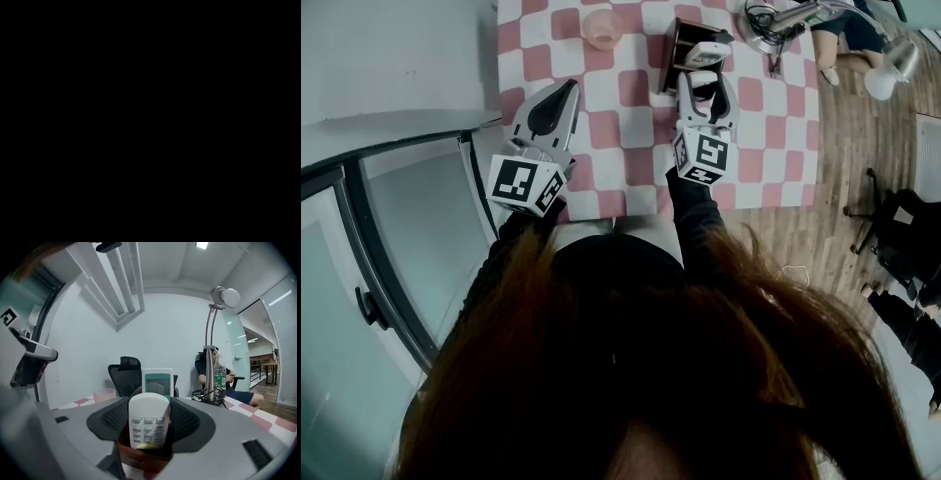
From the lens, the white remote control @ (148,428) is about 8 cm away.
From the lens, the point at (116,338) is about 125 cm away.
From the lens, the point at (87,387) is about 59 cm away.
